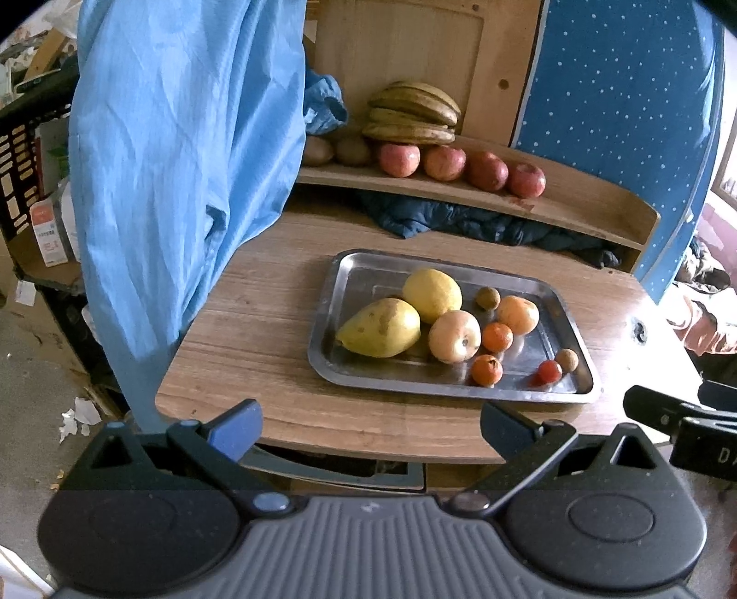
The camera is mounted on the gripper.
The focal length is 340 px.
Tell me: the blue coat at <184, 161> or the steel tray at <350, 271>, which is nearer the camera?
The blue coat.
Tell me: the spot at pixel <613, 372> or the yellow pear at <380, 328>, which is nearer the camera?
The yellow pear at <380, 328>.
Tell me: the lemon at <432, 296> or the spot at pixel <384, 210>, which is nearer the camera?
The lemon at <432, 296>.
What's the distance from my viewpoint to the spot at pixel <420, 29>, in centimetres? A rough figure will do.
Approximately 39 centimetres.
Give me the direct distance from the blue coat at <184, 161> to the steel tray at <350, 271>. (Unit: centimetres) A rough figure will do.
Approximately 23 centimetres.
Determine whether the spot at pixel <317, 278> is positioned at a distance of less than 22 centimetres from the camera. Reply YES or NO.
NO.
